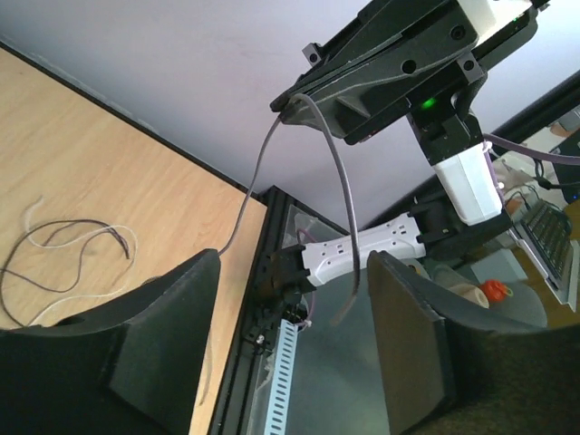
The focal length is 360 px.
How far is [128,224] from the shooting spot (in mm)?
625

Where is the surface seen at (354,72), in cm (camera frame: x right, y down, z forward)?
(3.6, -8.1, 19.8)

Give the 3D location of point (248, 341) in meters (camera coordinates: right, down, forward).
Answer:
(-0.074, 0.219, 0.632)

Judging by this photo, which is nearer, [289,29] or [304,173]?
[289,29]

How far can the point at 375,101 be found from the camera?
229 mm

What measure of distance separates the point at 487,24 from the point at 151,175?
0.644m

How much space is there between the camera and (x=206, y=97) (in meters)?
0.761

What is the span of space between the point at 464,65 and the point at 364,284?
755 millimetres

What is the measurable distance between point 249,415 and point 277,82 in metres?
0.611

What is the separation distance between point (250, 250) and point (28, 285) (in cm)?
39.2

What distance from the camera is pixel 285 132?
31.48 inches

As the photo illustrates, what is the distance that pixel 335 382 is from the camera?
0.702m

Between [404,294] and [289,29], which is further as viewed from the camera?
[289,29]

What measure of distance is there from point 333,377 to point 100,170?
0.598m

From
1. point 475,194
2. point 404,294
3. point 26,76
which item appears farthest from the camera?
point 26,76

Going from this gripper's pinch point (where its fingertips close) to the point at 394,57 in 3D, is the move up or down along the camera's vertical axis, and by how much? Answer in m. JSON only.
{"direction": "up", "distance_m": 0.109}

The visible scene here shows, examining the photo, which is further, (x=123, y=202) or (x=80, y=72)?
(x=80, y=72)

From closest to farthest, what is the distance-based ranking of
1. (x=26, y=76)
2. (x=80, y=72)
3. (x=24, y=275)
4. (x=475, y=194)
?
1. (x=475, y=194)
2. (x=24, y=275)
3. (x=26, y=76)
4. (x=80, y=72)

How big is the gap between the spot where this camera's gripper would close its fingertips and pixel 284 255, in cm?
47.5

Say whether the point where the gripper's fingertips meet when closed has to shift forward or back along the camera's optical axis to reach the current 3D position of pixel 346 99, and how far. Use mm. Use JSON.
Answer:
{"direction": "forward", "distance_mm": 69}

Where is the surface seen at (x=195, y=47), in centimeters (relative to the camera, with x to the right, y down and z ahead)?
(-18.5, -33.2, 68.5)

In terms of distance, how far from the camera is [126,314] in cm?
7.9

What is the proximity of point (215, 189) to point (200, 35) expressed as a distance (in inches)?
12.20

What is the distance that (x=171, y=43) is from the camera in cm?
68.7

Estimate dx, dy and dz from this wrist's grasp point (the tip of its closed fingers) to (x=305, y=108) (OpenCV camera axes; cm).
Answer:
(1.5, -7.8, 4.4)

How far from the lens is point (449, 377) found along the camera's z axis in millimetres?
69
